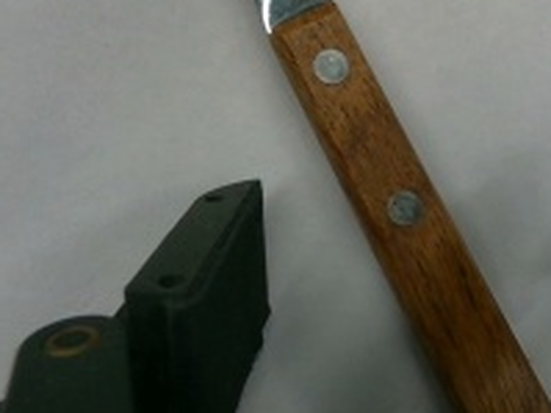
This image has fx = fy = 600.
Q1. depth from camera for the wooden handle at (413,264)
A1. 10.3 cm from the camera.

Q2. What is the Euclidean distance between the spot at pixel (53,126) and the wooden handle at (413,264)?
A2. The distance is about 7.0 cm.

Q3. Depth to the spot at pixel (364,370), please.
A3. 11.1 cm.

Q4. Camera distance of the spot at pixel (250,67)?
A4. Depth: 11.5 cm.

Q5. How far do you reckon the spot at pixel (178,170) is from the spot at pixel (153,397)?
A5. 5.4 cm or so.

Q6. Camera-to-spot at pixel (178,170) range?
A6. Close to 11.5 cm.

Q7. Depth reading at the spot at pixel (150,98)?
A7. 11.6 cm or so.

